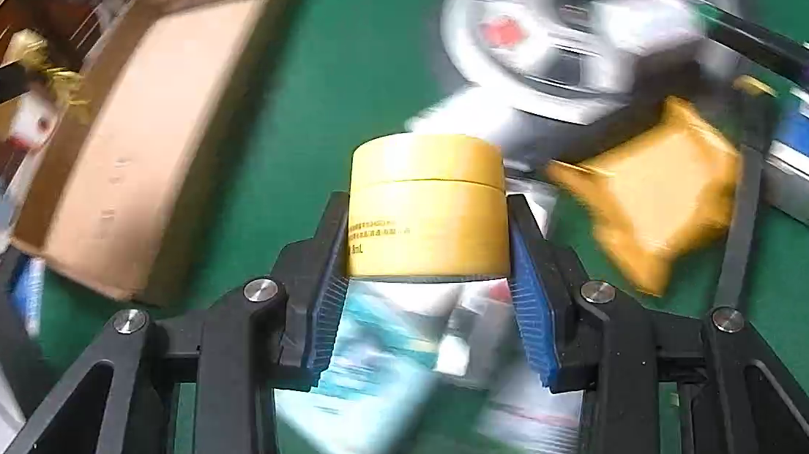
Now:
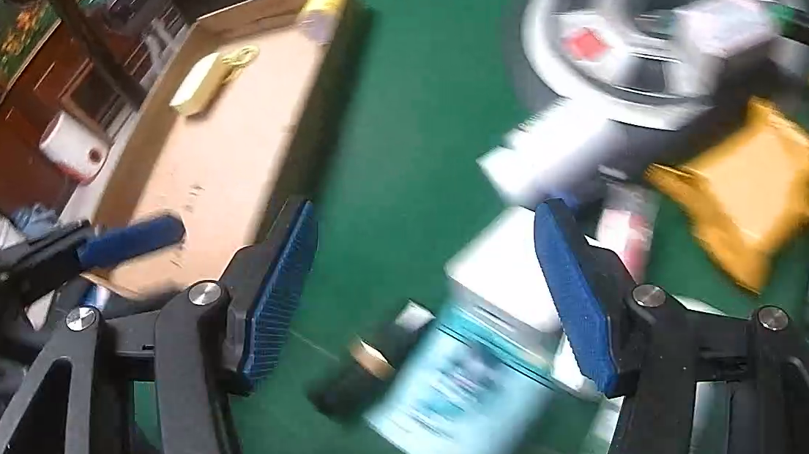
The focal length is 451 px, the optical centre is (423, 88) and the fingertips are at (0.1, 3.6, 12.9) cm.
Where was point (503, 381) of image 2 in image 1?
[391, 363]
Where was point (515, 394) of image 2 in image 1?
[403, 377]
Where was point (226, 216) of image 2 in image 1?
[147, 189]
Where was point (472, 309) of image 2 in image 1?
[366, 290]
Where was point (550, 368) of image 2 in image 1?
[435, 353]
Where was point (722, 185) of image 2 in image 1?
[628, 185]
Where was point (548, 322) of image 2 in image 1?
[434, 307]
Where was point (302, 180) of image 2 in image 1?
[220, 156]
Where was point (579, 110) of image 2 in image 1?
[486, 98]
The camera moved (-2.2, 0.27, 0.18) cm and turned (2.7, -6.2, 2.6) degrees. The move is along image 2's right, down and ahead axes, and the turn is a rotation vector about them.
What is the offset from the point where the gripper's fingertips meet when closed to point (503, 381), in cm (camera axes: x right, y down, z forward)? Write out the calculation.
Match in image 1: (391, 363)
Lens distortion: too large to triangulate
Depth by eye ≈ 14.6 cm
Right of the camera ≈ 3.1 cm
Down from the camera ≈ 11.3 cm
From the fingertips = (right, down, depth) − fingertips = (3.1, 11.3, 14.6) − (0.1, 3.6, 12.9) = (3.0, 7.7, 1.7) cm
Between the fingers? no
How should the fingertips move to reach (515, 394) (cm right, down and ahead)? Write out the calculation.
Match in image 1: (403, 377)
Lens distortion: too large to triangulate
Depth by eye ≈ 14.1 cm
Right of the camera ≈ 3.5 cm
Down from the camera ≈ 11.7 cm
From the fingertips = (right, down, depth) − fingertips = (3.5, 11.7, 14.1) − (0.1, 3.6, 12.9) = (3.4, 8.1, 1.2) cm
Between the fingers? no
